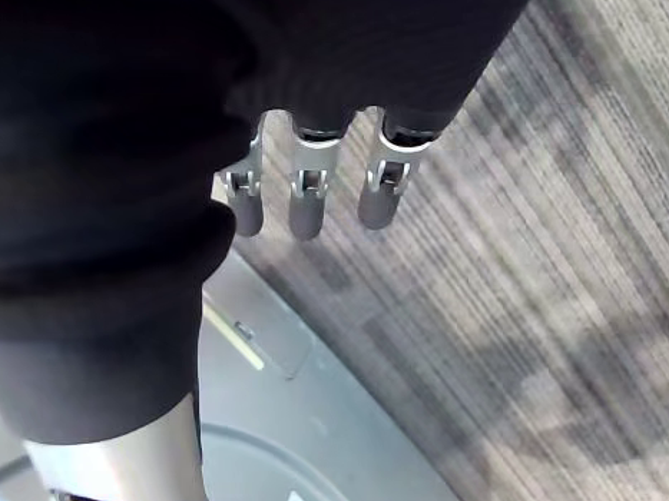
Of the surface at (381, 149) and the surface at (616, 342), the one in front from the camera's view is the surface at (381, 149).
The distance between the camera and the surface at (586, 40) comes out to 0.37 metres.
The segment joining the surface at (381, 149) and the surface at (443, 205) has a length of 0.33 metres.
